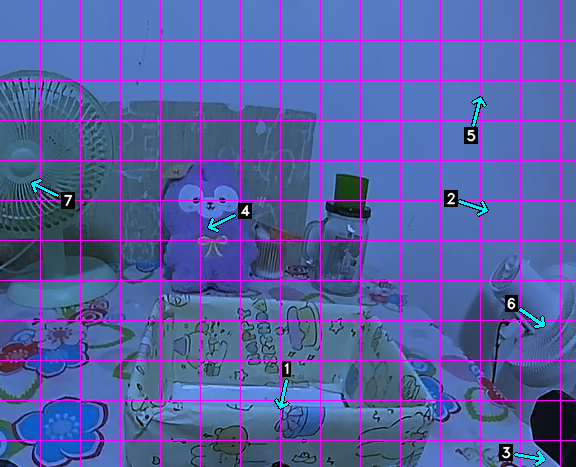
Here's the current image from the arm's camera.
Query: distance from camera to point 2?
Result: 86.8 centimetres
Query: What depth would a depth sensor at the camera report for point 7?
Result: 41.5 centimetres
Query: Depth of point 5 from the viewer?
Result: 79.5 centimetres
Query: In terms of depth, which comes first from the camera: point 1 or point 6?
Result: point 1
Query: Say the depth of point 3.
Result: 33.1 centimetres
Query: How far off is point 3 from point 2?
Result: 62.6 centimetres
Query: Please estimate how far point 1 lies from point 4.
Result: 41.2 centimetres
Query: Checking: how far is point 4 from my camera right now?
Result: 59.9 centimetres
